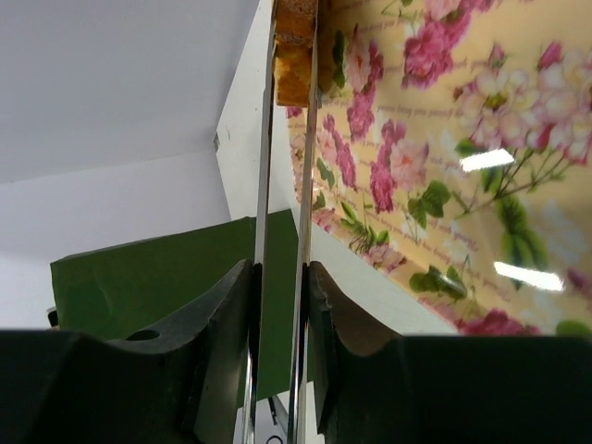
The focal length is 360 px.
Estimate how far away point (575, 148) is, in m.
0.120
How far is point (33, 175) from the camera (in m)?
0.892
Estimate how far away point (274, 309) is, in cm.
42.7
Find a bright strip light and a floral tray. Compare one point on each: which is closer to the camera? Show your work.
Bright strip light: pixel (546, 281), depth ≈ 14.2 cm
Floral tray: pixel (453, 179), depth ≈ 17.5 cm
Compare the depths: 14.2 < 17.5
Answer: bright strip light
